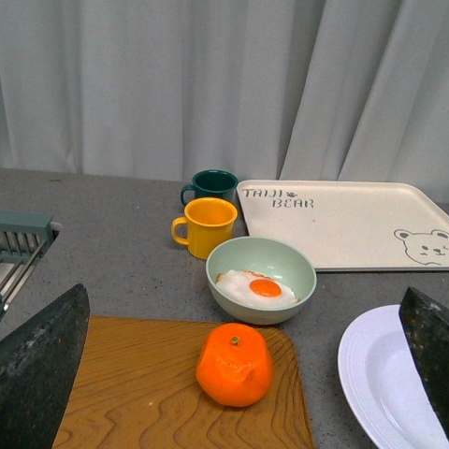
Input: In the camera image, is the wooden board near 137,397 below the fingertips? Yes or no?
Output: Yes
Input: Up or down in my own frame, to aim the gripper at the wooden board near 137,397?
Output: Down
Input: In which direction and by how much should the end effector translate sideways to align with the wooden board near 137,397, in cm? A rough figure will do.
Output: Left: 8cm
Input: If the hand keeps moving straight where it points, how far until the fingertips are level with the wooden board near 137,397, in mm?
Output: About 151mm
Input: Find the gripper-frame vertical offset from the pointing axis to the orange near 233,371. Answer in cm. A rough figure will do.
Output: Down: 20cm
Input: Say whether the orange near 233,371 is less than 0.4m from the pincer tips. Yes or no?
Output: Yes
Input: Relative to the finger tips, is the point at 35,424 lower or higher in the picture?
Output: Lower
